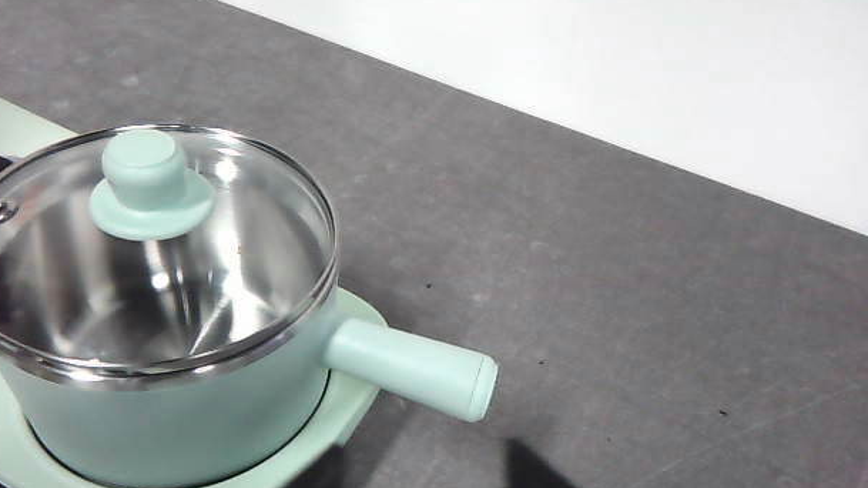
* **fingers to the mint-green small steamer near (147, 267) forward along the gripper's pointing direction:** 16.7 cm
* **required lateral move for the mint-green small steamer:** Left
